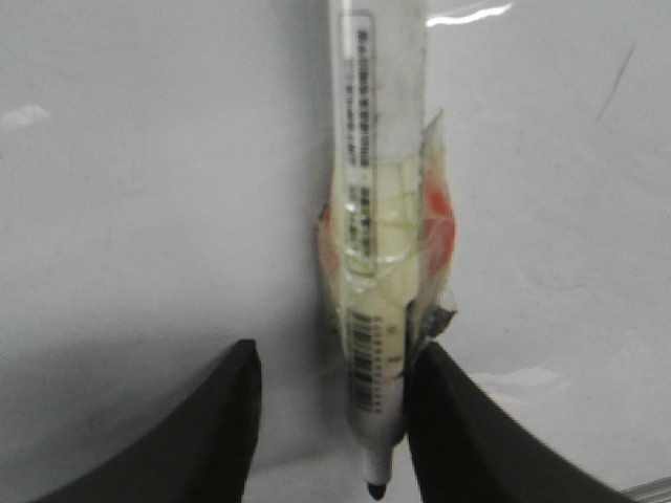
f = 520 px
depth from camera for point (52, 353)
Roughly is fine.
12 cm.
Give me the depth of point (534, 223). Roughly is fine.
12 cm.
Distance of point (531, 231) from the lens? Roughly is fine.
12 cm.
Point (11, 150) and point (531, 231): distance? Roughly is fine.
11 cm.
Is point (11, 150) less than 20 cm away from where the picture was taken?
Yes.
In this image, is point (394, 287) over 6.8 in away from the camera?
No.
